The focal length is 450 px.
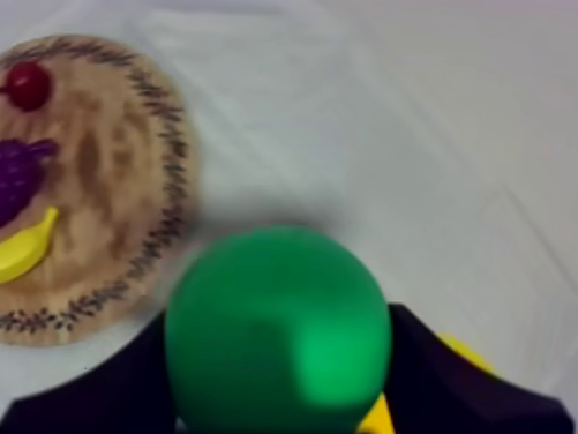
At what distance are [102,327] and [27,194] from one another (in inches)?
5.18

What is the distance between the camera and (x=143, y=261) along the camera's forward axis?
0.357m

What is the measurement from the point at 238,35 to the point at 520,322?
420 millimetres

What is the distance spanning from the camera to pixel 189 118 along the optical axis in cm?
38.8

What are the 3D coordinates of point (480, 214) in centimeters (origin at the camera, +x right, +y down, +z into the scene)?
(19.8, -0.3, 43.6)

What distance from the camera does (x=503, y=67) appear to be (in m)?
0.457

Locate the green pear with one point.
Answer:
(277, 330)

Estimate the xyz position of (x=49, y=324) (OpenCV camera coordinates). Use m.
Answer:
(-0.202, 0.090, 0.331)

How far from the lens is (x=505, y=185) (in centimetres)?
44.6

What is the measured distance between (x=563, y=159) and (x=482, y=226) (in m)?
0.138

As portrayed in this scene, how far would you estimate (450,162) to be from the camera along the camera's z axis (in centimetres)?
44.1

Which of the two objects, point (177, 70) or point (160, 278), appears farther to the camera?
point (177, 70)

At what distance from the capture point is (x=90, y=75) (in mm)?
387

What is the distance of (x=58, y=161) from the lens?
0.368 metres

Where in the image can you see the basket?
(465, 349)

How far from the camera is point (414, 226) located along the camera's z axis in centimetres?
42.0

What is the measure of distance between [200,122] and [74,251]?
16.1 cm

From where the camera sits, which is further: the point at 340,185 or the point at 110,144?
the point at 340,185
